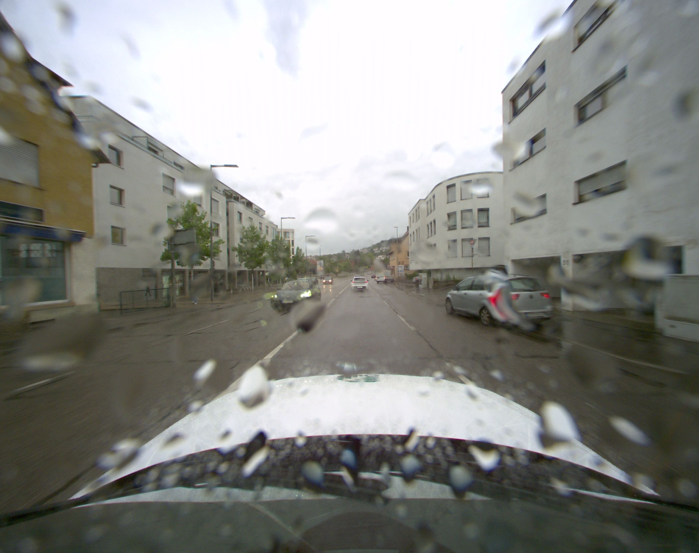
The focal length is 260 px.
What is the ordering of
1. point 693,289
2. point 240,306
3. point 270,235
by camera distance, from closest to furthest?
1. point 693,289
2. point 240,306
3. point 270,235

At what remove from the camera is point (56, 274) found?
32.4 feet

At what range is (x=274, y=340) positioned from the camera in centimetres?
627

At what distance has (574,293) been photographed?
10.0 meters

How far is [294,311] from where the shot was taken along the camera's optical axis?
12.4 m

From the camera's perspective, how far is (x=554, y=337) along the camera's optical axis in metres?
6.49

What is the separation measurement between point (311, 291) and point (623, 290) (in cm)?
1293

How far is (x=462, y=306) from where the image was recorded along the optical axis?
951cm

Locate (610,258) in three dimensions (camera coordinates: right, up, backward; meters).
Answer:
(9.78, 0.61, -9.99)

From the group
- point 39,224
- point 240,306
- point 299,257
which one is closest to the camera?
point 39,224

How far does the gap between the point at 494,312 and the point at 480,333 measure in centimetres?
100

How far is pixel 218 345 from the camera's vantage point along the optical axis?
618 centimetres

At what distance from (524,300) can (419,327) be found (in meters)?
2.90

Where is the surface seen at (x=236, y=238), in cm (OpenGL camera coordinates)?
(-1800, 551, -3985)

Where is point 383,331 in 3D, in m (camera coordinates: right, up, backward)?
(0.79, -1.51, -7.05)

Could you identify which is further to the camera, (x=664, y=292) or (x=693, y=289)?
(x=664, y=292)

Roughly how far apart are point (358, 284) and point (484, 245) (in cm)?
1278

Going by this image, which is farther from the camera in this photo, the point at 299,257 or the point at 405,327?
the point at 299,257

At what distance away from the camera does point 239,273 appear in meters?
42.8

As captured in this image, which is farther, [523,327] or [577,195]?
[577,195]

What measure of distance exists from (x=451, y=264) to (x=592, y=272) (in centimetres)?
1701

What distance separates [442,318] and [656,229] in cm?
621

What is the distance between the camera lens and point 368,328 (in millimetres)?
7528
